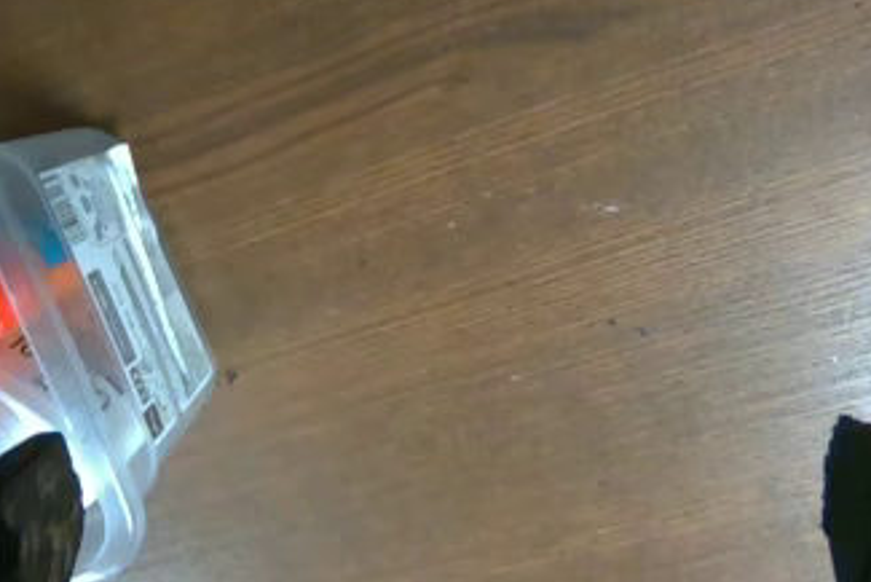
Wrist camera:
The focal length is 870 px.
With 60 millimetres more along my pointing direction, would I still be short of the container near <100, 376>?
yes
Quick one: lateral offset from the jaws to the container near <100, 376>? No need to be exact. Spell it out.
left ninety-three millimetres
